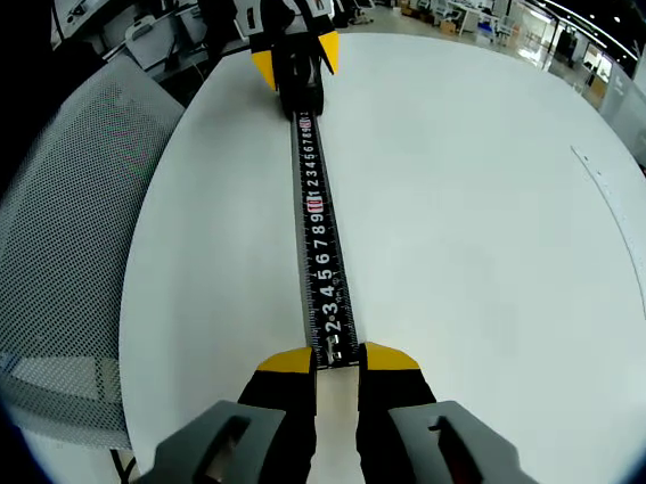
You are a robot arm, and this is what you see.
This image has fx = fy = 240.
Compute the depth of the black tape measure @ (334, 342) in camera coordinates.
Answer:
Somewhere near 115 millimetres.
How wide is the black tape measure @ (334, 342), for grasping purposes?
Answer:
About 23 millimetres.
